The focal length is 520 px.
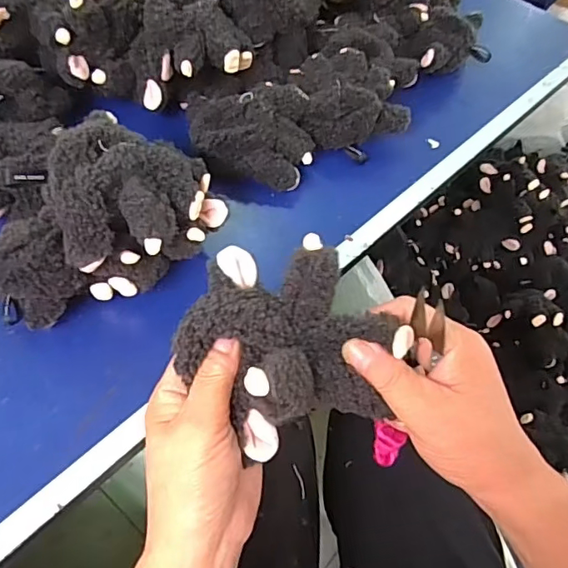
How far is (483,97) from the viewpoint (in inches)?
25.33

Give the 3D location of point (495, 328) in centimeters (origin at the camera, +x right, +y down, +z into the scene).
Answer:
(39.2, 8.3, 97.0)

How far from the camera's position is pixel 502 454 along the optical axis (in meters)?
0.28

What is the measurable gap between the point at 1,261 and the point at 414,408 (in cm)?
29.7

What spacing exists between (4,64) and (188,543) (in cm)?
44.1

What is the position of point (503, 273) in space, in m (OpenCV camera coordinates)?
(0.425, -0.020, 1.011)

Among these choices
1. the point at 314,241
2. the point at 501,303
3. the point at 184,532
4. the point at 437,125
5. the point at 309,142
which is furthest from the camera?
the point at 501,303

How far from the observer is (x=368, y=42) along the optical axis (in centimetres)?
57.1

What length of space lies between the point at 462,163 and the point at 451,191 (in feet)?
1.87

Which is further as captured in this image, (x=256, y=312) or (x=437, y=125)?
(x=437, y=125)

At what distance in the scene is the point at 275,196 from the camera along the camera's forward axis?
51.5 centimetres

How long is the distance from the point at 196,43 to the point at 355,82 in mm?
158

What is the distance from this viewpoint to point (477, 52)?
628 mm

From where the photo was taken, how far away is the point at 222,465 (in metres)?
0.28

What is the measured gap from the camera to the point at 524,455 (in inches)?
11.02

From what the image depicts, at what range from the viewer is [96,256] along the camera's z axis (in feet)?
1.22

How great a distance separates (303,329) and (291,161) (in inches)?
10.38

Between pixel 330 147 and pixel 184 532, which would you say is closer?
pixel 184 532

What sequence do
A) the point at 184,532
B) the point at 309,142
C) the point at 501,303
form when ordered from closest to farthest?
the point at 184,532 → the point at 309,142 → the point at 501,303

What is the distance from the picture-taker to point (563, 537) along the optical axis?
11.25 inches

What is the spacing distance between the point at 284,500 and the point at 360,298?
46.6 cm

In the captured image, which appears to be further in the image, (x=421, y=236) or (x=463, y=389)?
(x=421, y=236)

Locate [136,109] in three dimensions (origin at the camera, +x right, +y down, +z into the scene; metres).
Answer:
(-0.157, -0.185, 0.554)
